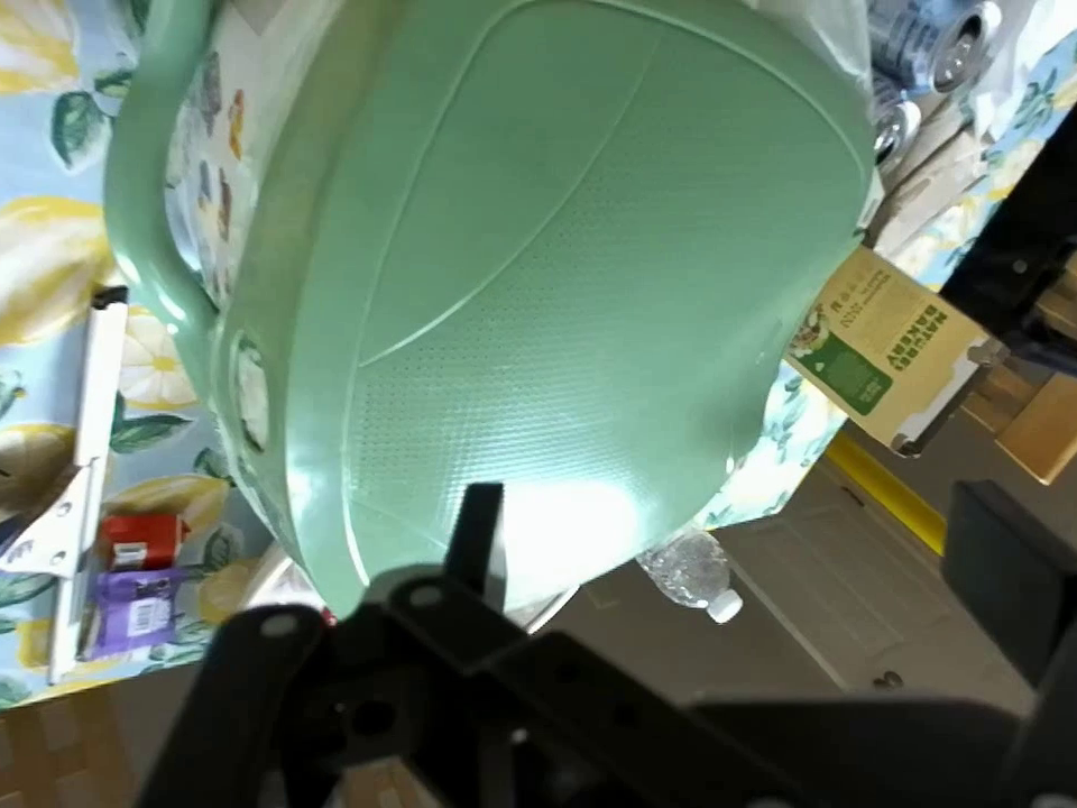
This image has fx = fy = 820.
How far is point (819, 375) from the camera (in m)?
0.81
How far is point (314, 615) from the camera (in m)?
0.11
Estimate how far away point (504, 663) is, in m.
0.09
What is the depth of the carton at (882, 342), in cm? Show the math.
Physical span ≈ 13.5 cm
Edges: (839, 408), (921, 285)
Span in pixels = √((921 − 839)² + (408 − 285)²) = 148 px
Depth = focal length × physical span / span in pixels = 820 × 13.5 / 148 = 74.8 cm
